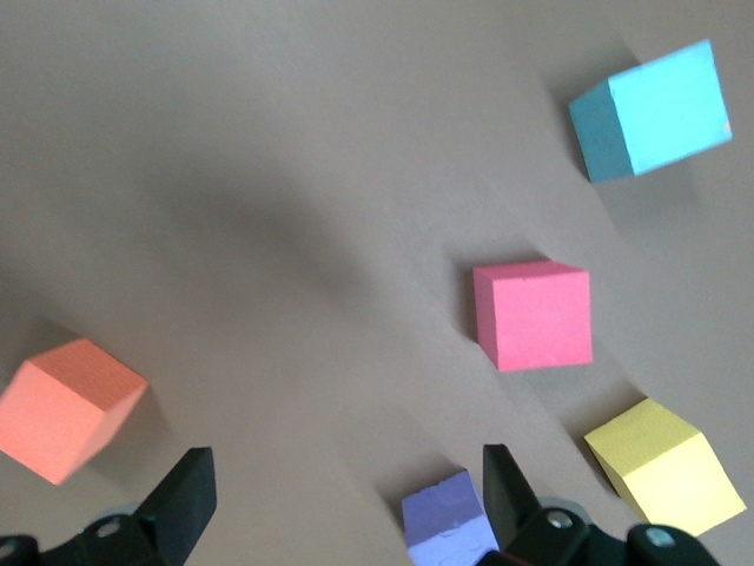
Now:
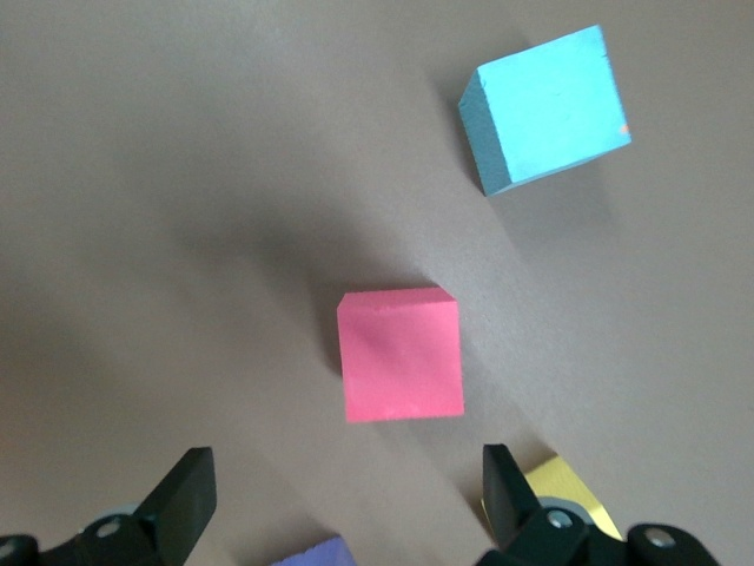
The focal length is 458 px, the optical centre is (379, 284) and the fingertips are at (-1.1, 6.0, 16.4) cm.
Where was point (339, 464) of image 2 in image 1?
[466, 409]
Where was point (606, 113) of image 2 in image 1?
[713, 114]
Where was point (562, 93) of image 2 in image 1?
[678, 99]
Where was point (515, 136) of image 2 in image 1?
[639, 136]
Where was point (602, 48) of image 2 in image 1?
[711, 61]
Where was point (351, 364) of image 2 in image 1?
[502, 325]
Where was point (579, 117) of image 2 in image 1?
[690, 118]
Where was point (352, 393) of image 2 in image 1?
[503, 347]
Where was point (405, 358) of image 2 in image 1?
[544, 319]
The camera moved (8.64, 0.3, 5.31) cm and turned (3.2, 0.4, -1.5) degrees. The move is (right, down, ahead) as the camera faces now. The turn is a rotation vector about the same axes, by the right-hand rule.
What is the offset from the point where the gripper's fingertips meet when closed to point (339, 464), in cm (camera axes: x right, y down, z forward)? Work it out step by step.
Same point in image 1: (466, 409)
Lens distortion: small
With the camera's turn undone = (466, 409) rotated by (-3.2, -0.4, 1.5) degrees = (460, 439)
Shift in x = 460 - 339 = 121 px
Pixels from centre = 460 - 379 = 81 px
Depth = (focal length * move right - pixels from centre * move ahead) / shift = (458 * 8.64 - 81 * 5.31) / 121 = (3957.12 - 430.11) / 121 = 3527.01 / 121 = 29.1 cm
Right of the camera = (x - centre x) * depth / focal length = (339 - 379) * 29.1 / 458 = -2.5 cm
Down from the camera = (y - centre y) * depth / focal length = (464 - 284) * 29.1 / 458 = 11.4 cm
From the fingertips = (right, down, depth) - fingertips = (-2.5, 11.4, 29.1) - (-1.1, 6.0, 16.4) = (-1.4, 5.4, 12.7) cm
Would closing now pinch that exact spot? no
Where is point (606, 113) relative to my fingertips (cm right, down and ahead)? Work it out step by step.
Same point in image 1: (713, 114)
Lens distortion: small
With the camera's turn undone = (713, 114) rotated by (-3.2, -0.4, 1.5) degrees = (706, 152)
Shift in x = 706 - 606 = 100 px
Pixels from centre = 706 - 379 = 327 px
Depth = (focal length * move right - pixels from centre * move ahead) / shift = (458 * 8.64 - 327 * 5.31) / 100 = (3957.12 - 1736.37) / 100 = 2220.75 / 100 = 22.2 cm
Right of the camera = (x - centre x) * depth / focal length = (606 - 379) * 22.2 / 458 = 11.0 cm
Down from the camera = (y - centre y) * depth / focal length = (113 - 284) * 22.2 / 458 = -8.3 cm
From the fingertips = (right, down, depth) - fingertips = (11.0, -8.3, 22.2) - (-1.1, 6.0, 16.4) = (12.1, -14.3, 5.8) cm
Would closing now pinch that exact spot? no
